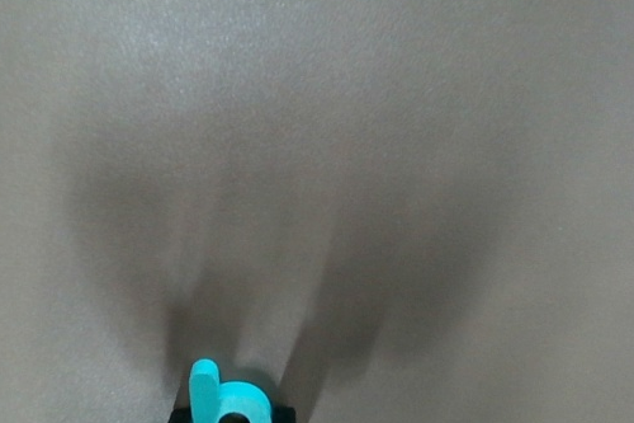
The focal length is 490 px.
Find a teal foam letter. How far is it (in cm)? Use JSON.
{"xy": [213, 400], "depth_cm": 14.7}
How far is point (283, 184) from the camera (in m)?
0.14
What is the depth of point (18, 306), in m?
0.14
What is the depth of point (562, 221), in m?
0.14
